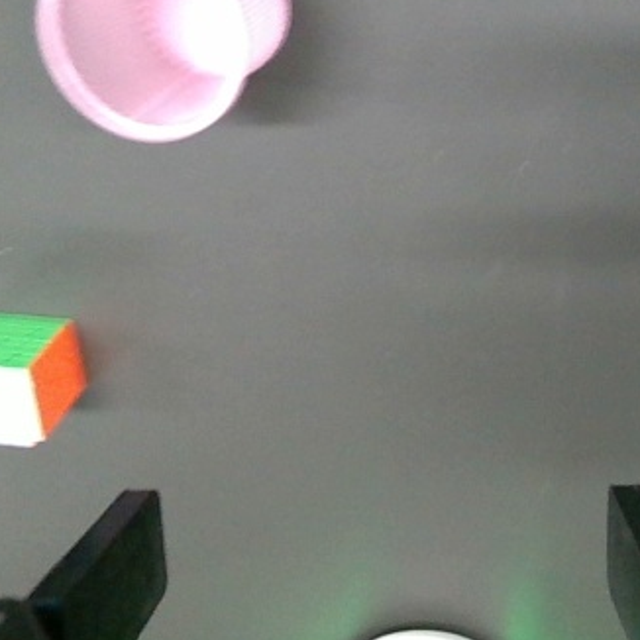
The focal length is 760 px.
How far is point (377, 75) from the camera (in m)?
0.43
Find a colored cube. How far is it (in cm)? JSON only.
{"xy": [6, 375], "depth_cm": 47.6}
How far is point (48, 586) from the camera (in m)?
0.12
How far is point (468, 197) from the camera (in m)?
0.46
